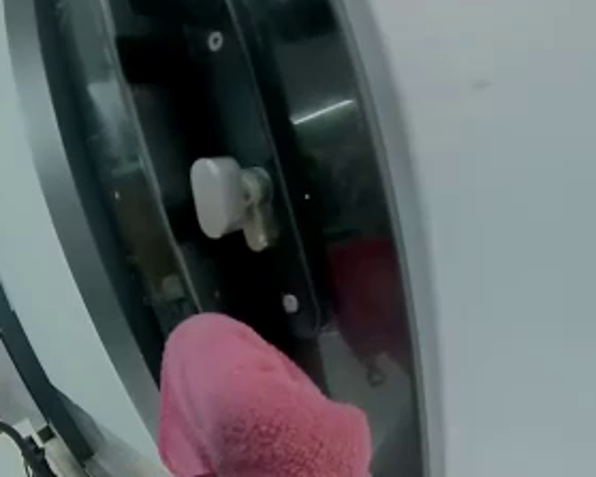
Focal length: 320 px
Range to the surface at (573, 257)? Answer in cm.

9.7 centimetres

Which sits further from the lens, the surface at (28, 381) or the surface at (372, 31)?

The surface at (28, 381)

depth of the surface at (483, 407)
Answer in cm.

12.5 centimetres

Please report the distance between the lens and the surface at (334, 268). Answer in cm.

13.8 centimetres

Report the depth value at the surface at (3, 315). Answer in cm.

111.5 centimetres

Is the gap between the camera and the surface at (315, 458) smaller than 4.5 centimetres? Answer yes or no.

No

Now find how far the surface at (573, 257) is from the surface at (334, 268). Answer in cm.

9.4 centimetres

